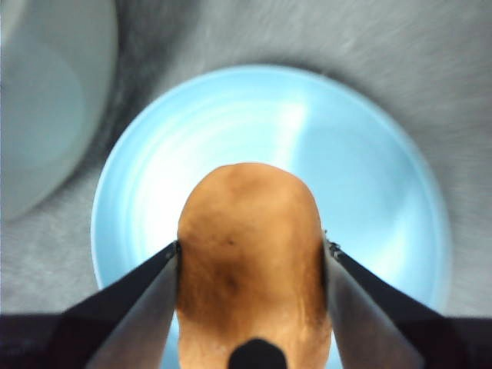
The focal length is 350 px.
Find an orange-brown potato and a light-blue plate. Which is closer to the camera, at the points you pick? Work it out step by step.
Orange-brown potato: pixel (250, 234), depth ≈ 10.9 cm
Light-blue plate: pixel (293, 119), depth ≈ 20.2 cm
Depths: 10.9 < 20.2
Closer: orange-brown potato
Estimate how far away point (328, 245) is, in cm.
12.7
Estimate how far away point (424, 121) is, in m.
0.197
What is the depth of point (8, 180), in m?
0.176
